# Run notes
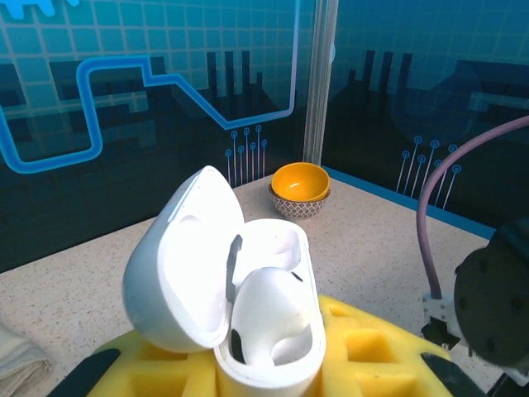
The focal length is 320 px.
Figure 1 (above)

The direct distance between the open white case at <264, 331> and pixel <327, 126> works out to 34 inches.
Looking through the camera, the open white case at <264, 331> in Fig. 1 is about 2 inches away.
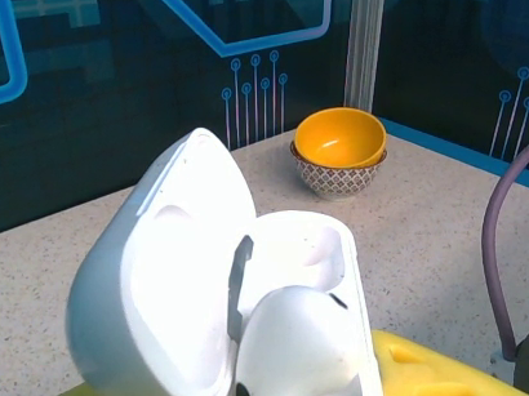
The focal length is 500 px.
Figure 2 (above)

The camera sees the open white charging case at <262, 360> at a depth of 2 inches.
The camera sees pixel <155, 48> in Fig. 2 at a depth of 24 inches.
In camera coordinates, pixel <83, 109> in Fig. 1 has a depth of 19 inches.
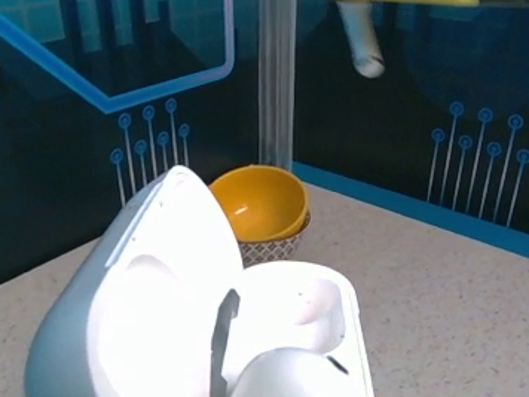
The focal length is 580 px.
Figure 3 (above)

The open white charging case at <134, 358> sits 2 inches from the camera.
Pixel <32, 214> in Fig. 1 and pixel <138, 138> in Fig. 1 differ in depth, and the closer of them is pixel <32, 214> in Fig. 1.
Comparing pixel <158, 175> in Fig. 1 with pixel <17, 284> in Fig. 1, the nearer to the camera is pixel <17, 284> in Fig. 1.
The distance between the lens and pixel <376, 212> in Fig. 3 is 29 inches.
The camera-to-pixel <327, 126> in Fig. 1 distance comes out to 34 inches.
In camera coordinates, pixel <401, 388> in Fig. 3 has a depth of 19 inches.
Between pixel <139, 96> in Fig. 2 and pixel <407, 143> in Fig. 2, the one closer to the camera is pixel <139, 96> in Fig. 2.
